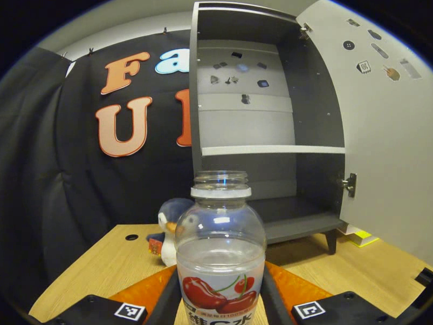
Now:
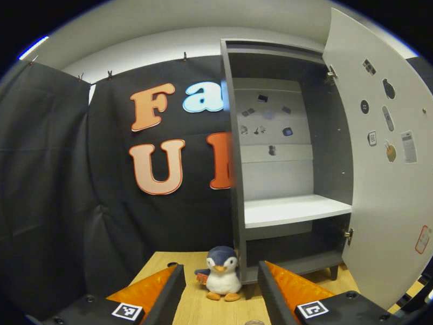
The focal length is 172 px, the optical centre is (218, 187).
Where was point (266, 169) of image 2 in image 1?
[238, 118]
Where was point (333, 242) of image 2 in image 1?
[325, 205]
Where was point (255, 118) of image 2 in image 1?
[227, 70]
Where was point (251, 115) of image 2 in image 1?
[222, 67]
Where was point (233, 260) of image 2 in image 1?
[193, 218]
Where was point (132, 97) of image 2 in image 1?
[107, 66]
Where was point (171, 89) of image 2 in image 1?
[146, 56]
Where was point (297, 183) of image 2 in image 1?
[275, 134]
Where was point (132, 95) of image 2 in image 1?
[107, 65]
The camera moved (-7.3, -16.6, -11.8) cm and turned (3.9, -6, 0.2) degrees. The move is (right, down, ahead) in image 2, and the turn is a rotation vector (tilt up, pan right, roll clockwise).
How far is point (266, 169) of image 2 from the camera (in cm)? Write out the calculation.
In image 1: (238, 118)
Lens distortion: too large to triangulate
Estimated depth: about 73.8 cm
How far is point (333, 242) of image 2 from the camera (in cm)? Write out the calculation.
In image 1: (325, 205)
Lens distortion: too large to triangulate
Estimated depth: about 53.9 cm
